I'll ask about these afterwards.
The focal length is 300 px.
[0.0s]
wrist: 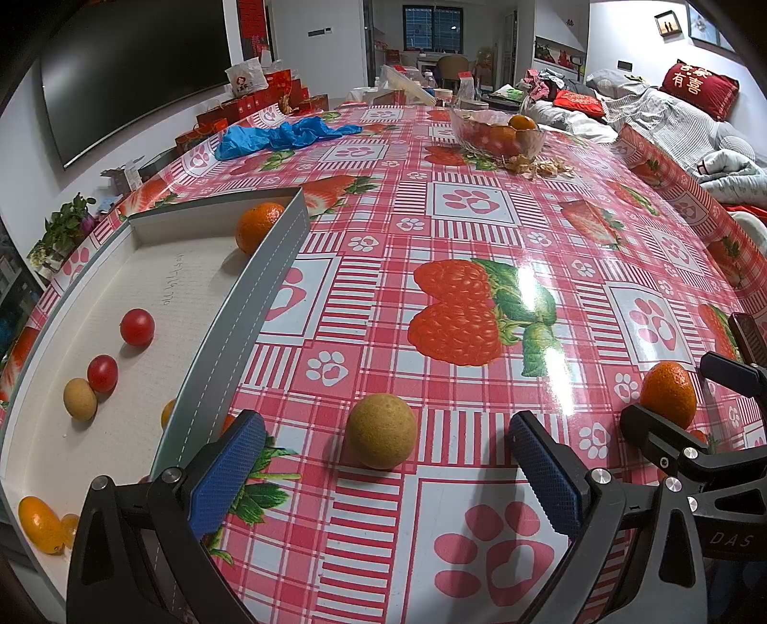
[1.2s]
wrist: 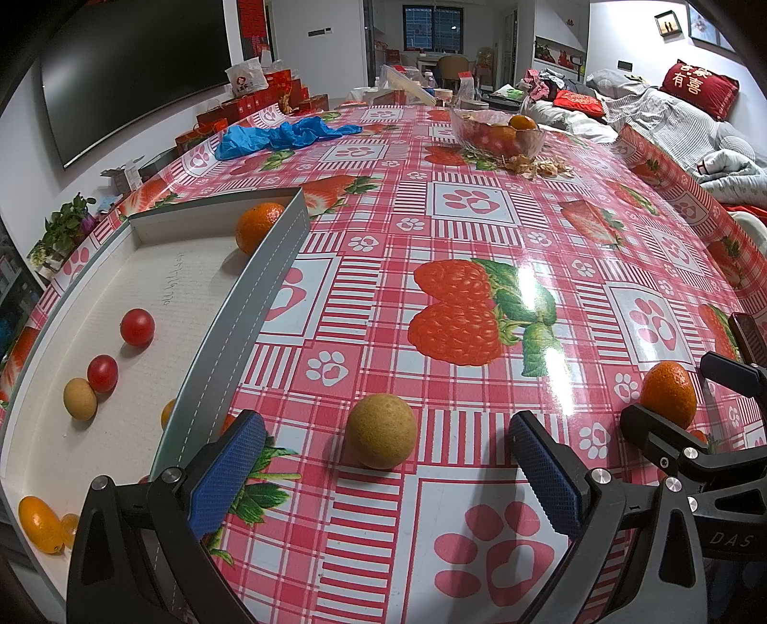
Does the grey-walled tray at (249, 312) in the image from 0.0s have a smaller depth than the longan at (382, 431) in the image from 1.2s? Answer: no
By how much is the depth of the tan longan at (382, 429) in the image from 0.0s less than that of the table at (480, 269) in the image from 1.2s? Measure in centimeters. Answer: 8.0 centimeters
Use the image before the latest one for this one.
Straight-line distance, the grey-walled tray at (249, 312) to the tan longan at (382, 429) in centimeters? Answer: 8.8 centimeters
